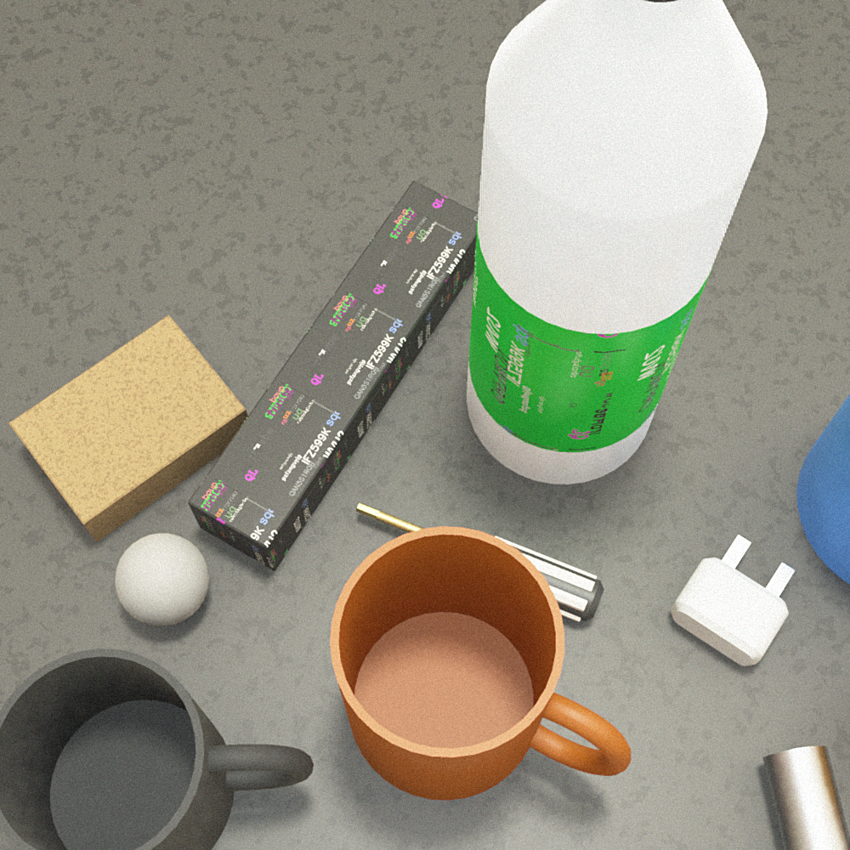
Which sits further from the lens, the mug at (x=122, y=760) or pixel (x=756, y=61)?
Between pixel (x=756, y=61) and the mug at (x=122, y=760), the object deeper in the scene is pixel (x=756, y=61).
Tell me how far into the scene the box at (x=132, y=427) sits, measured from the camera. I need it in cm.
In camera coordinates, the box at (x=132, y=427) has a depth of 60.6 centimeters.
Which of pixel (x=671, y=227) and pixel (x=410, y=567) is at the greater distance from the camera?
Seen from the camera, of pixel (x=671, y=227) and pixel (x=410, y=567) the further one is pixel (x=410, y=567).
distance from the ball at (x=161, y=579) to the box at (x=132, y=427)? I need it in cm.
Measured point to point, the ball at (x=161, y=579) and the box at (x=132, y=427) are 7.7 centimeters apart.
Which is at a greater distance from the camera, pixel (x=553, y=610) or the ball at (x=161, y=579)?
Depth comparison of pixel (x=553, y=610) and the ball at (x=161, y=579): the farther is the ball at (x=161, y=579).
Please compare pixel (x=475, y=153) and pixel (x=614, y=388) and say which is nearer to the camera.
When pixel (x=475, y=153) and pixel (x=614, y=388) are compared by distance to the camera, the closer is pixel (x=614, y=388).
